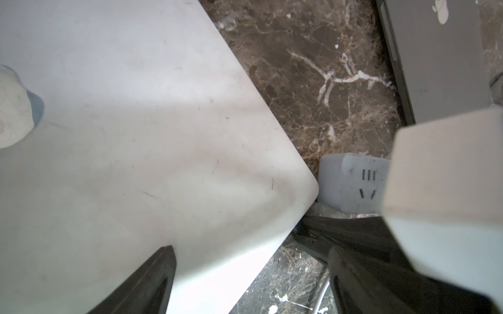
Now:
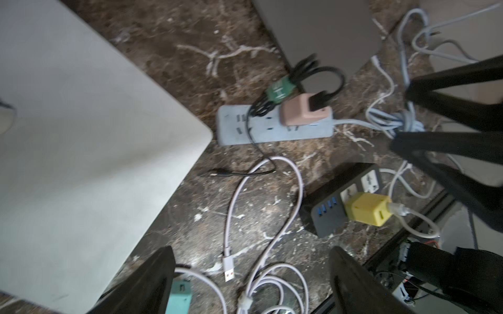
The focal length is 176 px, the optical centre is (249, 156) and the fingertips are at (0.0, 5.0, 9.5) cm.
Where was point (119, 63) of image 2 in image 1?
[222, 58]
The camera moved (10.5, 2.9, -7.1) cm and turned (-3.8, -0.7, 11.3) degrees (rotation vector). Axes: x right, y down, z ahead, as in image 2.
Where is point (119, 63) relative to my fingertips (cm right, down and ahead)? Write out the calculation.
In image 1: (222, 58)
Lens distortion: small
Without the rotation = (222, 58) rotated by (3.8, 0.7, -11.3) degrees = (203, 50)
Disparity in x = 203 - 119 = 84 px
Pixels from centre = 203 - 249 = -46 px
Depth = (focal length * move right - pixels from centre * move ahead) / disparity = (176 * 10.5 - (-46) * (-7.1)) / 84 = (1848 - 326.6) / 84 = 1521.4 / 84 = 18.1 cm
Right of the camera ≈ -13.3 cm
Down from the camera ≈ -9.0 cm
Offset = (right, down, depth) - fingertips = (-13.3, -9.0, 18.1) - (0.0, 5.0, 9.5) = (-13.3, -14.0, 8.6) cm
Would closing now pinch that exact spot? no
